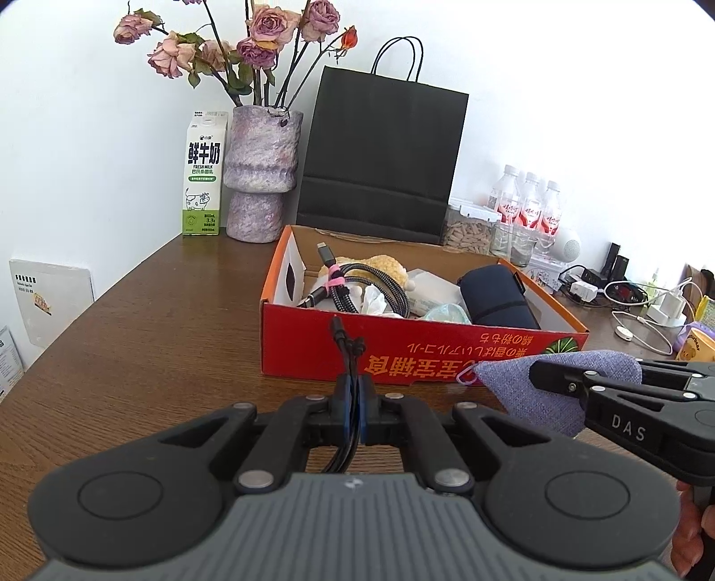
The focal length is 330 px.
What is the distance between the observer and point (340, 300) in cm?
29.9

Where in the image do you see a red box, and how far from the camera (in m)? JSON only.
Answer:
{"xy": [425, 353], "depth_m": 0.271}

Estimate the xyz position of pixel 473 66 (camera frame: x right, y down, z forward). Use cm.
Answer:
(24.3, -47.8, 53.3)

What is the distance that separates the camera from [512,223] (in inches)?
24.98

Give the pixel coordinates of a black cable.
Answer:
(346,358)

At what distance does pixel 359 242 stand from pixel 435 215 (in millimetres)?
180

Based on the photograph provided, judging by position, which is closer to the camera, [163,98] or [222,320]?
[222,320]

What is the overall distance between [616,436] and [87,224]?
0.974m

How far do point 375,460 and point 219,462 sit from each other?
6.68 inches

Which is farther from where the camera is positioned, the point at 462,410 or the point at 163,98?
the point at 163,98

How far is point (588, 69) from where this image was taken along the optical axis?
1.679 feet

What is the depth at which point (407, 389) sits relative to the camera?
0.934 feet

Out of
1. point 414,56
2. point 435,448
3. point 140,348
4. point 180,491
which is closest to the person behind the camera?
point 180,491

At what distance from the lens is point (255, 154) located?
487 mm

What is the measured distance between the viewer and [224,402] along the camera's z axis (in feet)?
0.770

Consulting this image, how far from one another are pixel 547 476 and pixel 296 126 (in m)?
0.576

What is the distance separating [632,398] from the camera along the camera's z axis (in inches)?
4.18

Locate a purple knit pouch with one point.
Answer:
(536,393)

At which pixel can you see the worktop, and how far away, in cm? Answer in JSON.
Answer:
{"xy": [157, 349], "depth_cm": 27.1}

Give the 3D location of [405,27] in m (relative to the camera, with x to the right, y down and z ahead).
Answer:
(0.101, -0.538, 0.495)

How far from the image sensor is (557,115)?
0.573 meters
